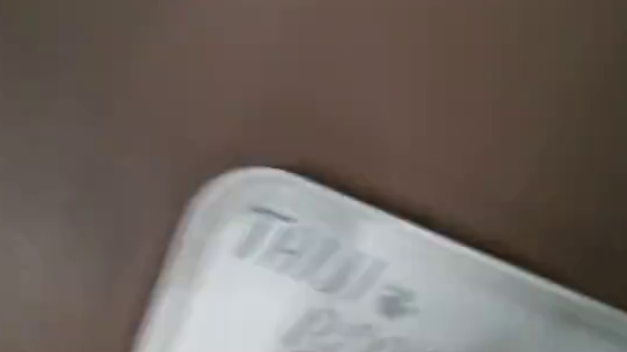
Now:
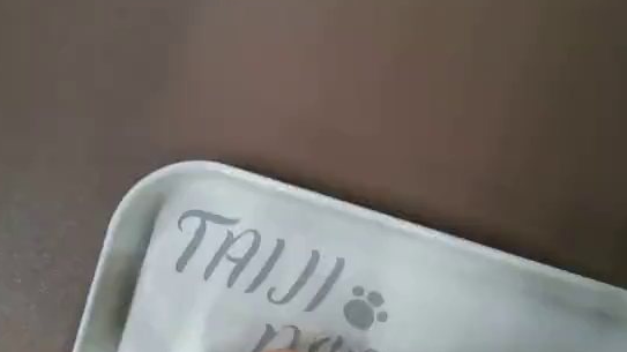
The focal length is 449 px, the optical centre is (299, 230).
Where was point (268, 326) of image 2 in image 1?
[310, 308]
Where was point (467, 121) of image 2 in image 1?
[505, 150]
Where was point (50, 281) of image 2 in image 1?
[131, 254]
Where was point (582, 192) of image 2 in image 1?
[598, 222]
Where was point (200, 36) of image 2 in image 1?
[276, 51]
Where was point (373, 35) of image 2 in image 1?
[432, 64]
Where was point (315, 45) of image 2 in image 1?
[379, 69]
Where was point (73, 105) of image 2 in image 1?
[159, 104]
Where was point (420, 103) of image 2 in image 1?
[466, 130]
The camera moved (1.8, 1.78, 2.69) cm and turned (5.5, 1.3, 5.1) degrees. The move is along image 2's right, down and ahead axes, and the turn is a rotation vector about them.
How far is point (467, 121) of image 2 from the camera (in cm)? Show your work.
Match in image 1: (505, 150)
Lens distortion: small
With the camera's turn undone = (505, 150) rotated by (-5.5, -1.3, -5.1) degrees = (484, 177)
Shift in y = 177 − 121 = 56 px
Pixels from centre = 177 − 230 = -53 px
Depth = (focal length × move down − pixels from centre × move ahead) / shift = (449 × 1.78 − (-53) × 2.69) / 56 = (799.22 − (-142.57)) / 56 = 941.79 / 56 = 16.8 cm
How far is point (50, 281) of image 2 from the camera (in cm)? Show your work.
Match in image 1: (131, 254)
Lens distortion: small
With the camera's turn undone = (131, 254) rotated by (-5.5, -1.3, -5.1) degrees = (122, 314)
Shift in x = 122 − 50 = 72 px
Pixels from centre = 122 − 299 = -177 px
Depth = (focal length × move right − pixels from centre × move ahead) / shift = (449 × 1.8 − (-177) × 2.69) / 72 = (808.2 − (-476.13)) / 72 = 1284.33 / 72 = 17.8 cm
